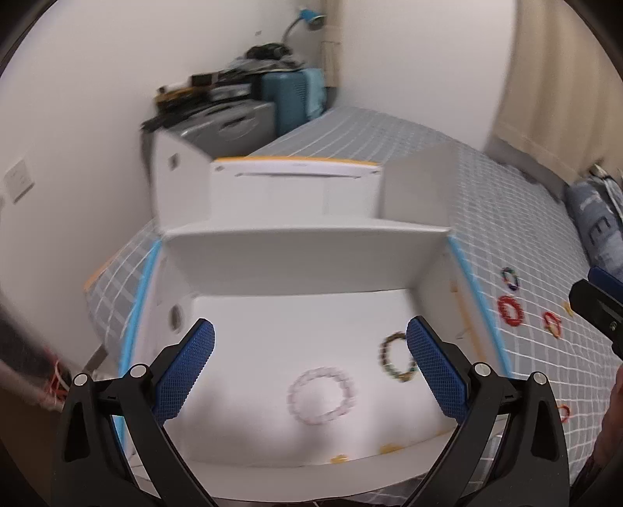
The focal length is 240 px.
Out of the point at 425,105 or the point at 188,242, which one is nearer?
the point at 188,242

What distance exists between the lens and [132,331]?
0.499ft

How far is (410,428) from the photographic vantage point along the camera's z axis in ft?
0.688

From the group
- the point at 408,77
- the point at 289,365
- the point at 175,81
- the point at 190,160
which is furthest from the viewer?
the point at 408,77

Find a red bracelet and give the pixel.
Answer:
[509,310]

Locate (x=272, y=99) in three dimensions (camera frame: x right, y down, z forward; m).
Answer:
(-0.143, -0.606, 0.778)

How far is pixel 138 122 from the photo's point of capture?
535 mm

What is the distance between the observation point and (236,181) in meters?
0.428

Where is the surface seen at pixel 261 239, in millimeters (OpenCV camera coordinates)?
(-49, -17, 240)

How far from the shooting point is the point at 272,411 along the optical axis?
0.729 ft

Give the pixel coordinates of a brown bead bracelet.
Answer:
(395, 356)

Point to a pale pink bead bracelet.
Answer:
(320, 395)

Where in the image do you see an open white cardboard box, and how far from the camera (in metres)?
[312, 257], 0.268 metres

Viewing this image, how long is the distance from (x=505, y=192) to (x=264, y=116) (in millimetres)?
1016

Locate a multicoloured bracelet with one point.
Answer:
(510, 278)

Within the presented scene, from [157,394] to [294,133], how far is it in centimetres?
91.3

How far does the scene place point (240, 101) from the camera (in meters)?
0.700

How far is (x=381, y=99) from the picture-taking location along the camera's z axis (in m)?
1.010

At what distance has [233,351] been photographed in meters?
0.265

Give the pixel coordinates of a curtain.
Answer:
(545, 70)

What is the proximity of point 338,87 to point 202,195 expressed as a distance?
3.650 feet

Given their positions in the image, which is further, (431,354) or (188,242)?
(188,242)

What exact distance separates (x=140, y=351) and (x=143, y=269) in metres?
0.211
